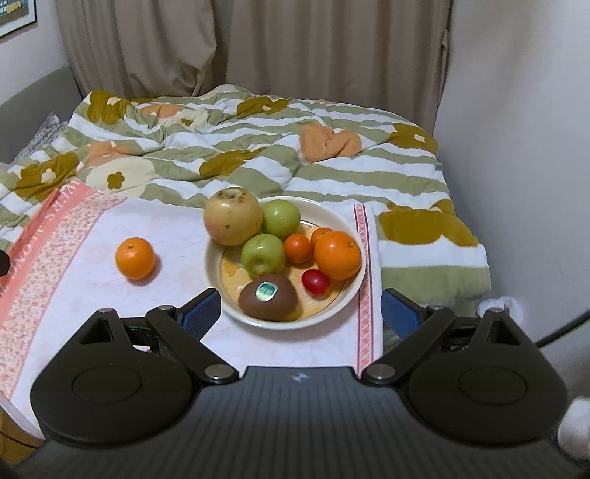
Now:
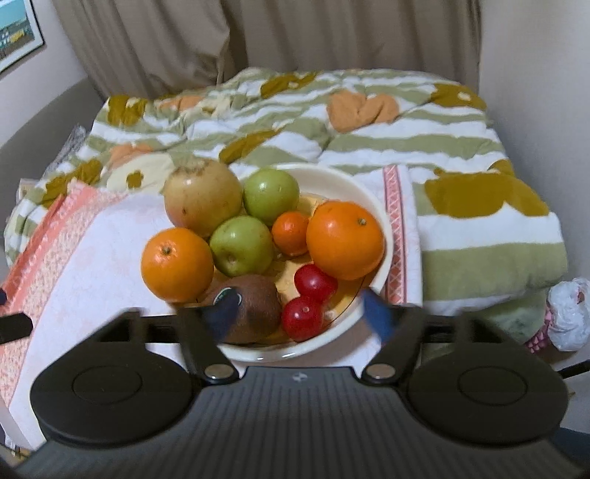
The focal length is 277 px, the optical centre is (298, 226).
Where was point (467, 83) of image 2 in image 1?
[424, 123]
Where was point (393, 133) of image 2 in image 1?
[354, 167]
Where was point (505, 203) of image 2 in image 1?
[442, 235]
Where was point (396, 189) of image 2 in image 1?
[364, 222]
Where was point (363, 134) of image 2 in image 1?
[329, 165]
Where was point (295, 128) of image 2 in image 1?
[271, 154]
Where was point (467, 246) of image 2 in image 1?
[409, 265]
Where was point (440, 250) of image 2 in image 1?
[388, 267]
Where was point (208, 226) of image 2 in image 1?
[241, 238]
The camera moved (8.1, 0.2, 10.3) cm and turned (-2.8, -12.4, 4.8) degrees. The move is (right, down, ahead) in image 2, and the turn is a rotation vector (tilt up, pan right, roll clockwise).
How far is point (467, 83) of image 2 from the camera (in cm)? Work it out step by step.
Same point in image 1: (424, 123)
Lens distortion: too large to triangulate
Estimated depth ≈ 95.4 cm
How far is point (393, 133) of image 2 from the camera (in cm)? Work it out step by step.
Same point in image 1: (354, 167)
Lens distortion: too large to triangulate
Estimated depth ≈ 68.2 cm
